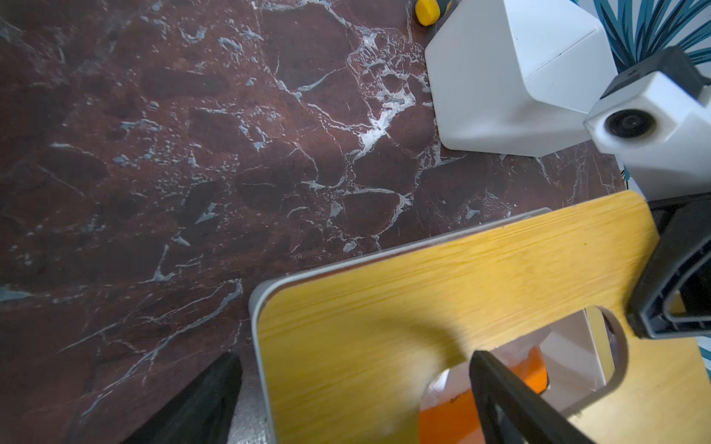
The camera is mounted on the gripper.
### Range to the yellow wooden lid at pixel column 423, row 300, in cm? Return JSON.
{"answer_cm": 9.9}

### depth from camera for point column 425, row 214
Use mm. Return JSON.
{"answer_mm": 252}

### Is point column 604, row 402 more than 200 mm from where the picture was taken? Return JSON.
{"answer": false}

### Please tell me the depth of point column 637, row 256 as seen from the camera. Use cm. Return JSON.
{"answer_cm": 12.9}

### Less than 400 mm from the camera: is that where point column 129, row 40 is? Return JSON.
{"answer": true}

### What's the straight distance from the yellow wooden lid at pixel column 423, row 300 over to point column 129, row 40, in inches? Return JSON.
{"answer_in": 9.3}

